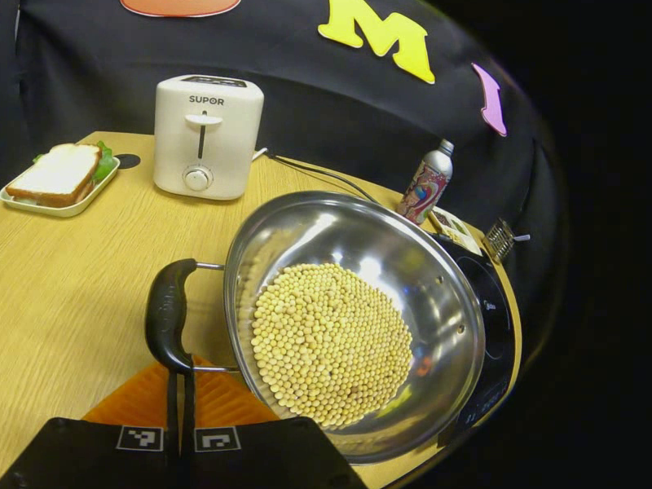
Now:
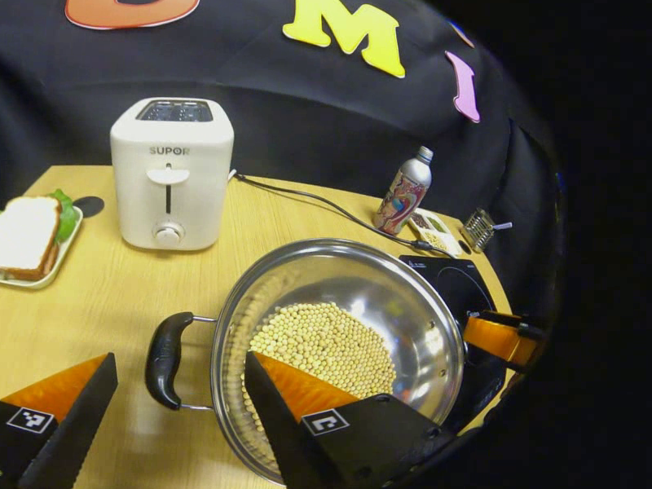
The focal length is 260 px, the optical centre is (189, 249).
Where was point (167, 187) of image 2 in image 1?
[201, 132]
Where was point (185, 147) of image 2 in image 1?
[220, 98]
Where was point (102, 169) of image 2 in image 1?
[141, 135]
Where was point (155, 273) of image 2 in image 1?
[180, 215]
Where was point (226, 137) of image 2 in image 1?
[258, 96]
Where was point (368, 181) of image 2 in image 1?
[395, 179]
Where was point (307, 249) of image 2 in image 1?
[325, 200]
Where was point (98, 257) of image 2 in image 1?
[128, 197]
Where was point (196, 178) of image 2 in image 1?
[228, 128]
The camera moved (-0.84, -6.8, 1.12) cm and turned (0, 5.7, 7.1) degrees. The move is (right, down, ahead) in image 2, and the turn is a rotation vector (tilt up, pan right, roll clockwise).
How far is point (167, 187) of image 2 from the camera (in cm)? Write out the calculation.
Same point in image 1: (201, 132)
Lens distortion: too large to triangulate
Depth: about 23.1 cm
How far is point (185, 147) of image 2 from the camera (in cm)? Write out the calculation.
Same point in image 1: (220, 98)
Lens distortion: too large to triangulate
Depth: about 20.9 cm
